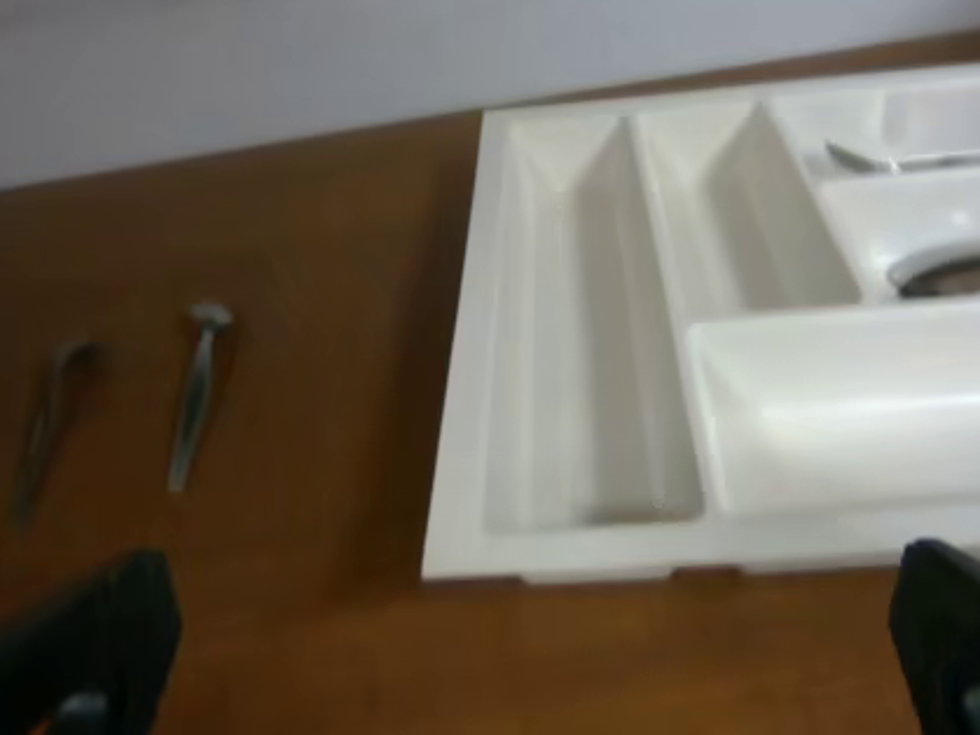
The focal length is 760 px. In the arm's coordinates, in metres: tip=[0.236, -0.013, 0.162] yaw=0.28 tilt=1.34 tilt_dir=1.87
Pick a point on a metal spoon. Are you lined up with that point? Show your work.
Metal spoon: at (976, 265)
Going straight down, the gripper lands: below the picture
Offset right in the picture ≈ 0.208 m
Offset up in the picture ≈ 0.261 m
Picture right, in the arm's axes = (cos(yaw), sin(yaw)) = (cos(0.28), sin(0.28)) = (0.961, 0.276)
Picture up, in the arm's axes = (-sin(yaw), cos(yaw)) = (-0.276, 0.961)
Move = offset right × picture right + offset up × picture up = 0.208 × (0.961, 0.276) + 0.261 × (-0.276, 0.961) = (0.128, 0.308) m
Goal = tip + move = (0.236, -0.013) + (0.128, 0.308) = (0.364, 0.295) m
Distance to move = √(0.128² + 0.308²) = 0.334 m
Lined up (within 0.02 m)? 0.334 ≥ 0.02, so no
